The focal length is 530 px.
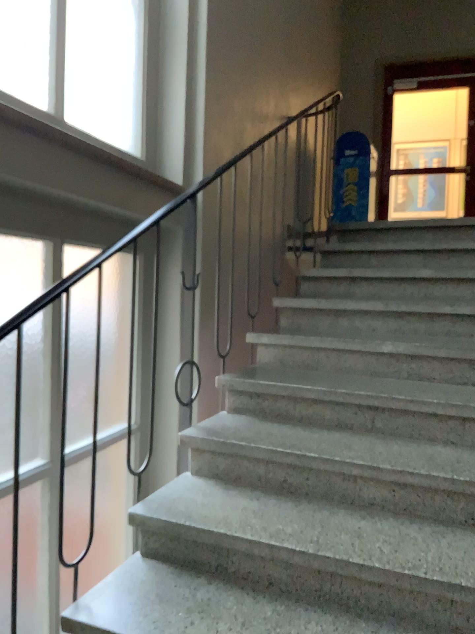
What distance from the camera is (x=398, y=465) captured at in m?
1.69

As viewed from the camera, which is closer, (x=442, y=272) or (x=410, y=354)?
(x=410, y=354)

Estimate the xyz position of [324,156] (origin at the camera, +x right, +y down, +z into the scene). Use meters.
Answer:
(0.66, -1.16, 4.02)

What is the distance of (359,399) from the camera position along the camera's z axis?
1.99 metres

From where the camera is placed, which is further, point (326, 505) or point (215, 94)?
point (215, 94)

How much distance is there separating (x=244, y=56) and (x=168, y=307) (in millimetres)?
1720

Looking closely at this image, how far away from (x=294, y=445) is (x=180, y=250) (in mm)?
1191

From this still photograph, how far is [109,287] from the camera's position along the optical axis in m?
1.66

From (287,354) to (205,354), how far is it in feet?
1.83

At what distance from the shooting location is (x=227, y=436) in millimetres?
1935

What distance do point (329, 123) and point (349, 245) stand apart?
1.30 m

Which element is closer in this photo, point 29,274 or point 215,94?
point 29,274

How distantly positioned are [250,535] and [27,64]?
170cm

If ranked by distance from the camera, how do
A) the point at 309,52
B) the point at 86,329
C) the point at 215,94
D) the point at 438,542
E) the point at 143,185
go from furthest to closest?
the point at 309,52 → the point at 215,94 → the point at 143,185 → the point at 86,329 → the point at 438,542

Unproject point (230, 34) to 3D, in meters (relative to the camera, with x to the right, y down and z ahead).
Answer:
(-0.04, -1.55, 3.00)

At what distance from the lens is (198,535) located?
62.2 inches

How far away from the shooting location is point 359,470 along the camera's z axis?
1.71 m

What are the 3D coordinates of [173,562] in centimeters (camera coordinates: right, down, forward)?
(-20, 78, 166)

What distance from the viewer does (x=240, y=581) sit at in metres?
1.55

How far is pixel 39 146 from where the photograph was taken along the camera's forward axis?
162cm

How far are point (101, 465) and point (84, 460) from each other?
0.07 metres

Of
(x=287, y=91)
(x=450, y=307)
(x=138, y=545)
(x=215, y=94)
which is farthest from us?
(x=287, y=91)

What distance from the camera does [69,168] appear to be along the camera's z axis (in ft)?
5.86
